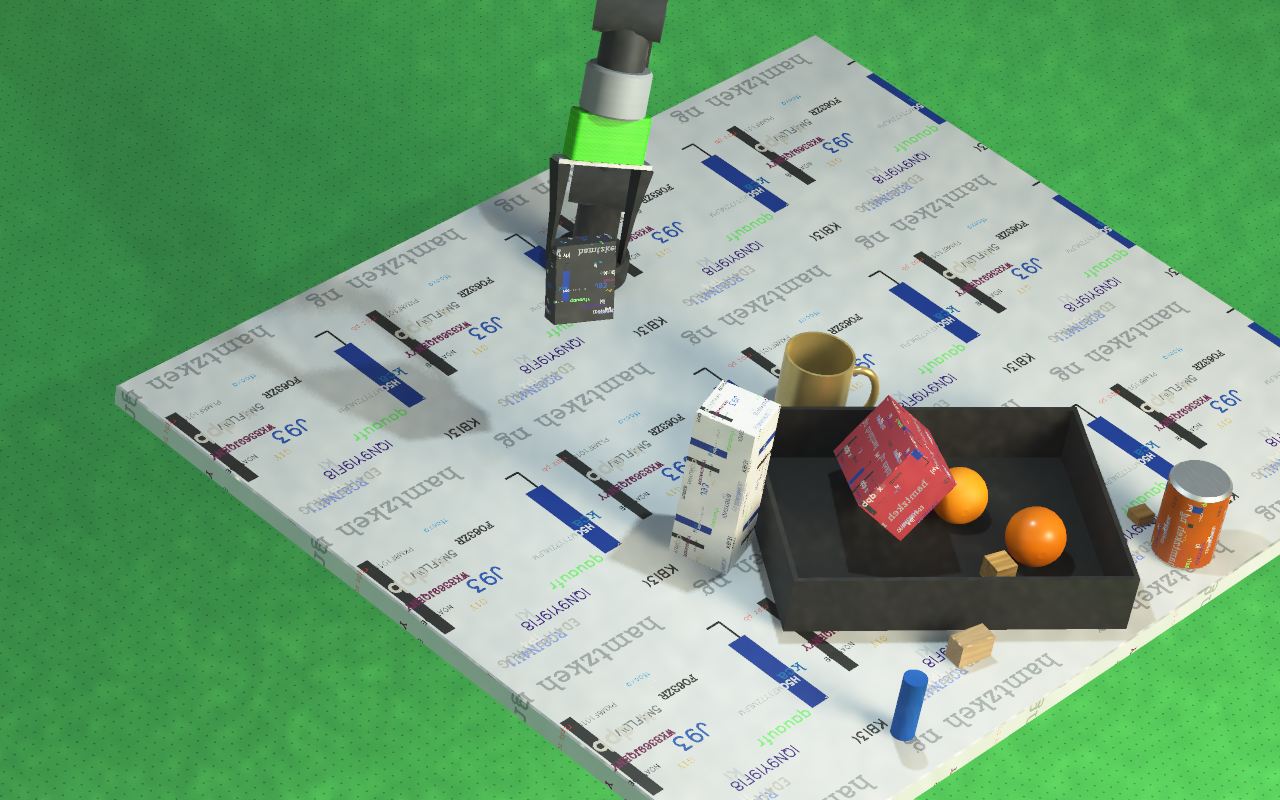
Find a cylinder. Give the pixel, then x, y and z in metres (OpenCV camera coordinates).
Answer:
[909,705], at (0.291, 0.330, 5.082)

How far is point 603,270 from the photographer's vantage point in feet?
17.226

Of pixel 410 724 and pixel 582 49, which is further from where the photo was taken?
pixel 582 49

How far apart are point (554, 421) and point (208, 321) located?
1.249 metres

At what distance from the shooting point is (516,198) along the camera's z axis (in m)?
5.775

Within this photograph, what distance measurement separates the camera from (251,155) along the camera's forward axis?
22.639ft

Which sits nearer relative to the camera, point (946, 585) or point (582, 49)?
point (946, 585)

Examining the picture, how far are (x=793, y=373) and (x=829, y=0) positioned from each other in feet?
6.913

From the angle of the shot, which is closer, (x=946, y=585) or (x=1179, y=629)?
(x=946, y=585)

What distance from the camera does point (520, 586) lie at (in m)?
5.221

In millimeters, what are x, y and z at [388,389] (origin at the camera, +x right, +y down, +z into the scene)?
(-291, -12, 5453)

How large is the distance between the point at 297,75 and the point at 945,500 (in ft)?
6.565

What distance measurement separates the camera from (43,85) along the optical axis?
6.960 metres

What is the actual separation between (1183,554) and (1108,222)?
5.741 feet

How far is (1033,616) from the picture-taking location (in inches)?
207.74

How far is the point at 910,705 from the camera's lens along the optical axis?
5.082m

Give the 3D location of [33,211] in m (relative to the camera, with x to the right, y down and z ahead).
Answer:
(-0.866, -0.269, 6.723)

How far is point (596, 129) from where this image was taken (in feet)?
17.022
